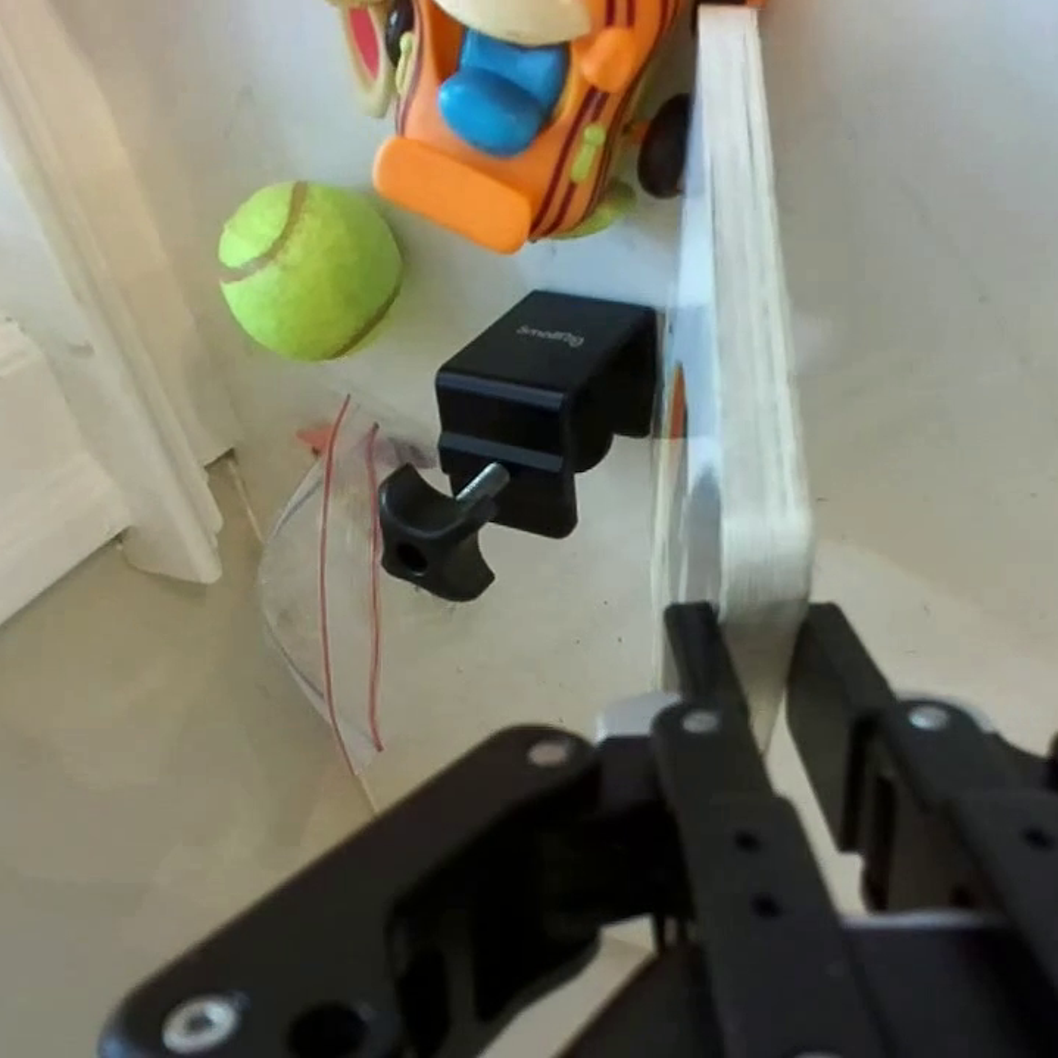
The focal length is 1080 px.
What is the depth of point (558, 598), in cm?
49.5
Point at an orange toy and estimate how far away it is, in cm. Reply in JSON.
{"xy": [529, 133], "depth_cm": 29.5}
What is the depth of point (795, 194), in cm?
32.6
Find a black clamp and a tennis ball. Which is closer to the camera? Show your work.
Black clamp: pixel (543, 389), depth: about 33.4 cm
Tennis ball: pixel (309, 270), depth: about 37.4 cm
Compare the depths: 33.4 < 37.4
Closer to the camera: black clamp
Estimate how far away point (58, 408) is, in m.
0.455
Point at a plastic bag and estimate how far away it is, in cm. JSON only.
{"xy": [337, 589], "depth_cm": 41.4}
